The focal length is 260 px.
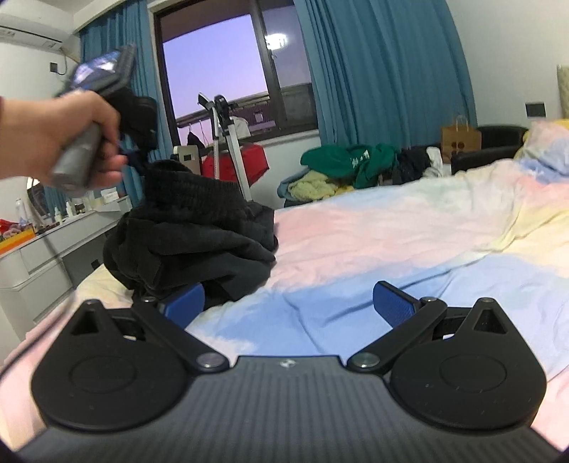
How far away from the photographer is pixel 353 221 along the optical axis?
59.6 cm

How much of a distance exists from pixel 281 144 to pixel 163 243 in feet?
5.490

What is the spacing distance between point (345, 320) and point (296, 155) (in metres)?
1.708

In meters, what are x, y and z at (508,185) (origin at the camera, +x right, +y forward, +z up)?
(0.631, 0.564, 0.116)

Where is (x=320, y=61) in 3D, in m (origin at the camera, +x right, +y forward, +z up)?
(0.216, 1.571, 1.122)

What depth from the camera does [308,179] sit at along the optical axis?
1.693m

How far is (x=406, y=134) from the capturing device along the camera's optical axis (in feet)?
5.647

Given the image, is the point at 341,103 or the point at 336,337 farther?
the point at 341,103

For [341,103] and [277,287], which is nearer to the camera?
[277,287]

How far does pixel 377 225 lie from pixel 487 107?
6.041 feet

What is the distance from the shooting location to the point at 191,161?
1.303 metres

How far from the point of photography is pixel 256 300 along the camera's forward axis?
1.200 feet

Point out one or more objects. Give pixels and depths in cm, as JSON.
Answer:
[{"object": "pastel bed", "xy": [391, 234], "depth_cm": 49.3}, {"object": "crumpled black garment", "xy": [192, 242], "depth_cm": 35.0}]

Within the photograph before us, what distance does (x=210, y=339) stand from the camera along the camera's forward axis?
29.1 centimetres

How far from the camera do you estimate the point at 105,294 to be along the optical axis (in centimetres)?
49.5

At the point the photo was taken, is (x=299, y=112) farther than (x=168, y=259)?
Yes

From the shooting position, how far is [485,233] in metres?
0.398

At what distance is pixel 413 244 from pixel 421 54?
1.869 meters
